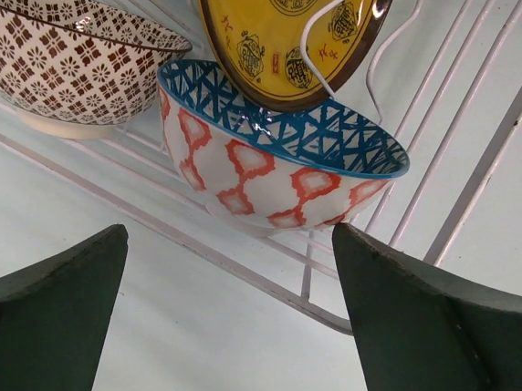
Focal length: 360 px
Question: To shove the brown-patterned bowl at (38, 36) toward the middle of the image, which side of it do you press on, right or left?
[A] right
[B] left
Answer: [B] left

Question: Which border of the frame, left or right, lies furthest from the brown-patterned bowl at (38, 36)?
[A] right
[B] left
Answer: [A] right

